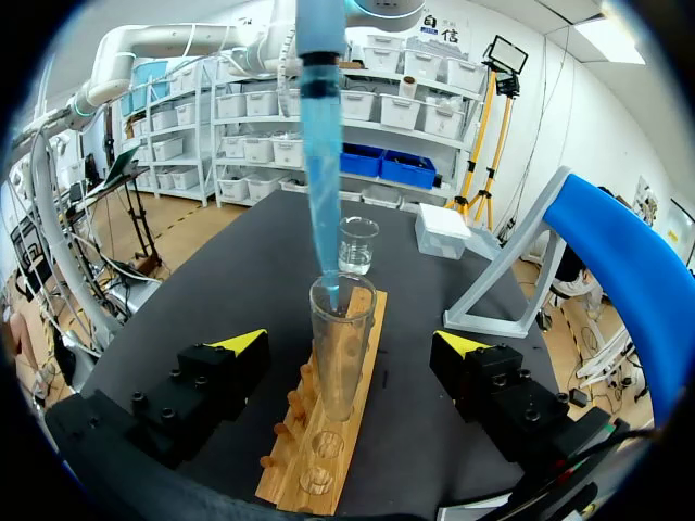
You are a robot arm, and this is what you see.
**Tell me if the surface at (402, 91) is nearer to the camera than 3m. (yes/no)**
Yes

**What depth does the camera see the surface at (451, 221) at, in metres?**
0.476m

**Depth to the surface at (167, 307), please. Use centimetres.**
26.8cm

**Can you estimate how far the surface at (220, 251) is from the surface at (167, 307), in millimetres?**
164mm

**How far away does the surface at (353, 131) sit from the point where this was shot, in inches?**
80.0in

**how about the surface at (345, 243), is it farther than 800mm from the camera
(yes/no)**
No

